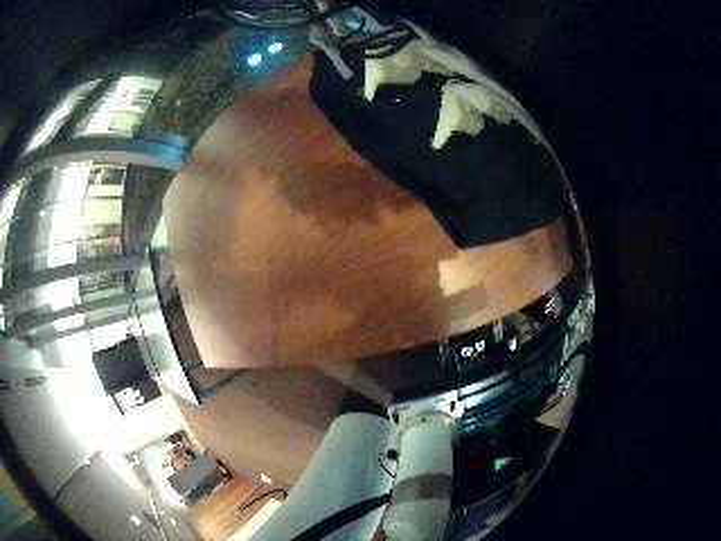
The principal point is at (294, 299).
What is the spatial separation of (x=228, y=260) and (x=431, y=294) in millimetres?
330

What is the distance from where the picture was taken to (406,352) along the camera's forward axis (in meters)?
0.65

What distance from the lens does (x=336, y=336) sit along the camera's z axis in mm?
228

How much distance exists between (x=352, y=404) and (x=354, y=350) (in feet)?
3.66

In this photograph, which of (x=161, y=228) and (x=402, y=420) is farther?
(x=161, y=228)

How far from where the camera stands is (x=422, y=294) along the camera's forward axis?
163 millimetres

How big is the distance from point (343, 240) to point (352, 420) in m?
1.11

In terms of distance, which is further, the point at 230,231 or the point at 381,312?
the point at 230,231

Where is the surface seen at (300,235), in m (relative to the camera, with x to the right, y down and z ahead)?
(0.010, -0.090, 0.227)

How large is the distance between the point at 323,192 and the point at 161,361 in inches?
48.21

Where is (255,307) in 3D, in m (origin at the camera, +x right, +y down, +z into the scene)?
(-0.067, 0.014, 0.297)

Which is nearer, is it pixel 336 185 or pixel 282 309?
pixel 336 185

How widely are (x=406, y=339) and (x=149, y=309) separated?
1.10 metres

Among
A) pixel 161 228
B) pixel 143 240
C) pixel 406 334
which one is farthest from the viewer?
pixel 143 240

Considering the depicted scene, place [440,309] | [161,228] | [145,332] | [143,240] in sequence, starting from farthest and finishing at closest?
[143,240], [161,228], [145,332], [440,309]

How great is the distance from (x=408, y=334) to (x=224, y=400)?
2512mm

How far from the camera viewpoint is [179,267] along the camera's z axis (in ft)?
1.43

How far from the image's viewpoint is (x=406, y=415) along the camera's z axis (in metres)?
0.22

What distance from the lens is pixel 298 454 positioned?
1.48 meters

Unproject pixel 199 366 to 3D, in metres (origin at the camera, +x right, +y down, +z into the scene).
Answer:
(-0.902, 0.638, 1.429)

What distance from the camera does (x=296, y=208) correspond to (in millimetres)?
222

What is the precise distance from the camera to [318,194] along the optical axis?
20.2cm

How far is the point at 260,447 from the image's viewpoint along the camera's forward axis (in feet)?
6.09
